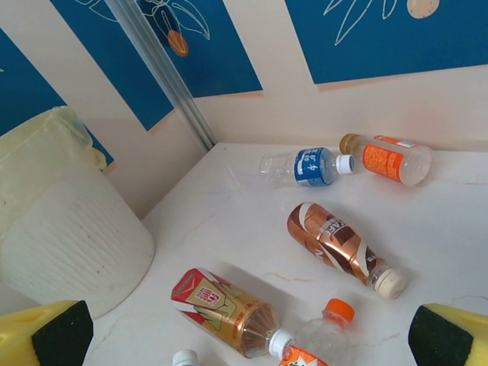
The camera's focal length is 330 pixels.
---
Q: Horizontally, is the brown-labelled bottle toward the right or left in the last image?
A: right
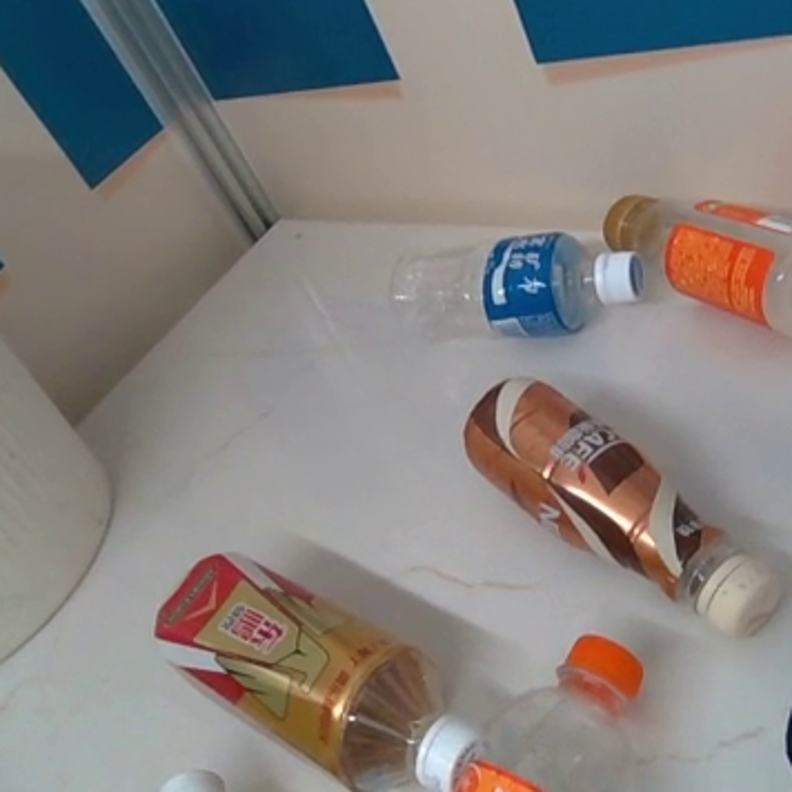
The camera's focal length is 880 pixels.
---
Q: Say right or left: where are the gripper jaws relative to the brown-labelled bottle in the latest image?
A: left
